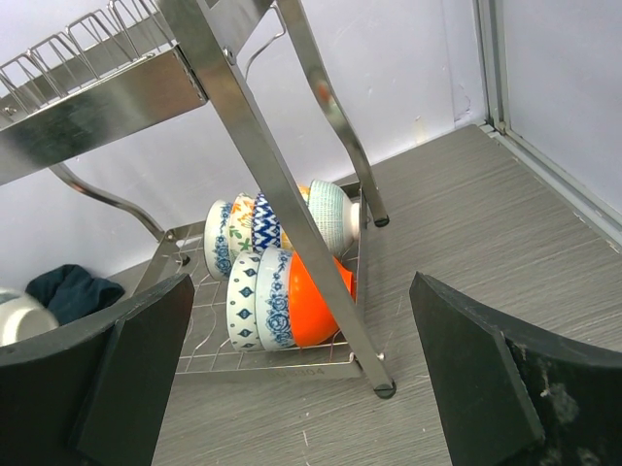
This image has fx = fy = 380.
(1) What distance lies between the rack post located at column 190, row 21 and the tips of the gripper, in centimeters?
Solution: 12.6cm
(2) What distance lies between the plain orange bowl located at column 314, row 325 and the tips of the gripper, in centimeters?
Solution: 23.6cm
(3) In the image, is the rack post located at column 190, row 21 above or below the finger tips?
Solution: above
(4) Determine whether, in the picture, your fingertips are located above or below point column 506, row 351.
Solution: above
